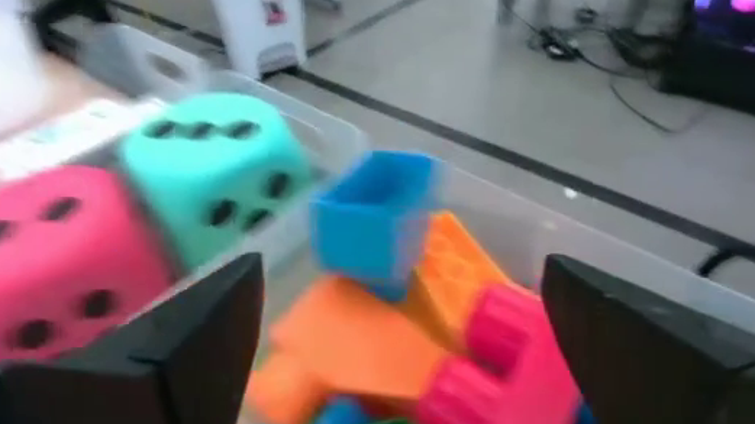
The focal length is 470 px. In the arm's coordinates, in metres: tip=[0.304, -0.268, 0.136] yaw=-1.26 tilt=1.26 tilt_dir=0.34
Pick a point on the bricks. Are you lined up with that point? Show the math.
Bricks: pixel (434, 321)
Going straight down, the gripper lands at: (411, 408)
Error right in the picture ≈ 0.010 m
Error up in the picture ≈ 0.032 m
Picture right, in the arm's axes = (cos(yaw), sin(yaw)) = (cos(-1.26), sin(-1.26)) = (0.306, -0.952)
Picture up, in the arm's axes = (-sin(yaw), cos(yaw)) = (0.952, 0.306)
Move = error right * picture right + error up * picture up = 0.010 * (0.306, -0.952) + 0.032 * (0.952, 0.306) = (0.034, 0.000) m
Target = tip + move = (0.304, -0.268) + (0.034, 0.000) = (0.338, -0.268) m
Distance to move = sqrt(0.034^2 + 0.000^2) = 0.034 m
Lined up (within 0.02 m)? 0.034 >= 0.02, so no
